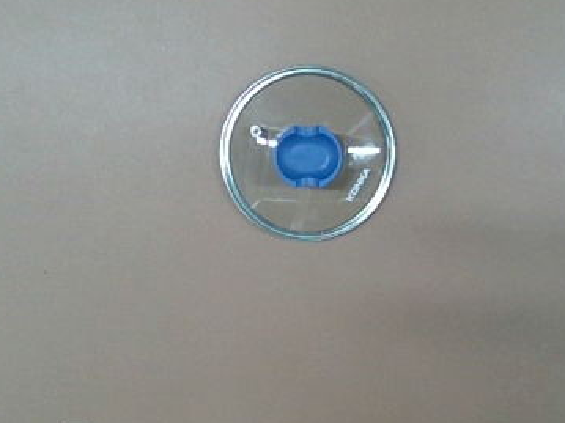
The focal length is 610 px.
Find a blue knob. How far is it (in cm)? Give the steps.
Position in the image: (310, 150)
Endpoints: (274, 157), (342, 157)
Size in the image = 342 - 274 = 68 px
Physical size ~ 6.1 cm
Distance = focal length * physical size / size in the image = 610 * 6.1 / 68 = 54.7 cm
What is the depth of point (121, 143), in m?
0.609
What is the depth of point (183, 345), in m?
0.639
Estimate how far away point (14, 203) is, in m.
0.617
